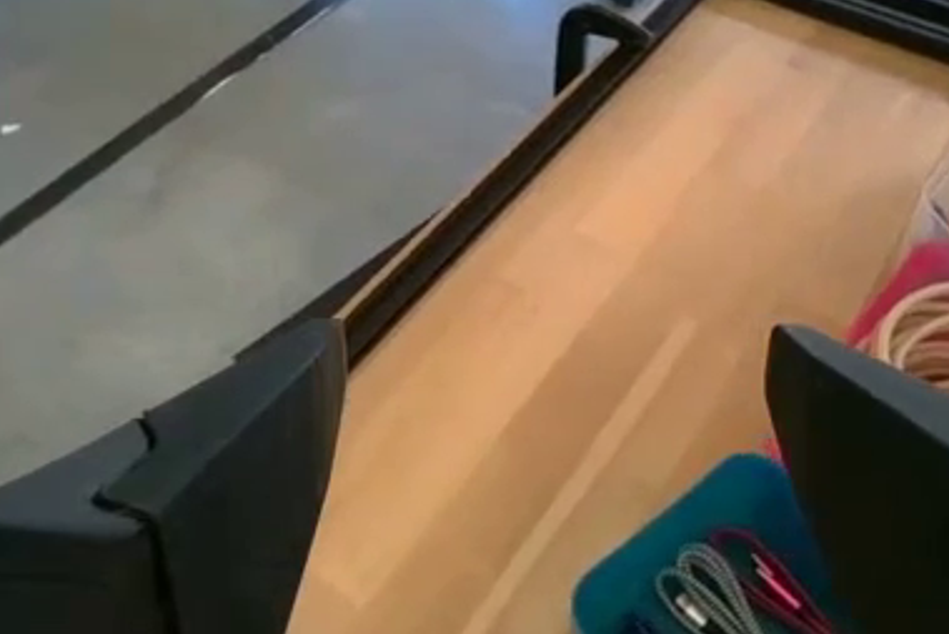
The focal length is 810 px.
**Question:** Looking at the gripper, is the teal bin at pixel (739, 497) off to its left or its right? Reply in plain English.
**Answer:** The answer is right.

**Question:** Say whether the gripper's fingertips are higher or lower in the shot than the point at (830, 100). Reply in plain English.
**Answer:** In the shot, the gripper's fingertips appear lower than the point at (830, 100).

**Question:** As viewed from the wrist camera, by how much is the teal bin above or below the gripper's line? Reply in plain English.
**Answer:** Approximately 215 mm down.

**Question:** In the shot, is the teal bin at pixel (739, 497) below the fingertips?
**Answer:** Yes.

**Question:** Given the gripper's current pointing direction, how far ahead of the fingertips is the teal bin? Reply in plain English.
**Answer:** Roughly 237 mm.

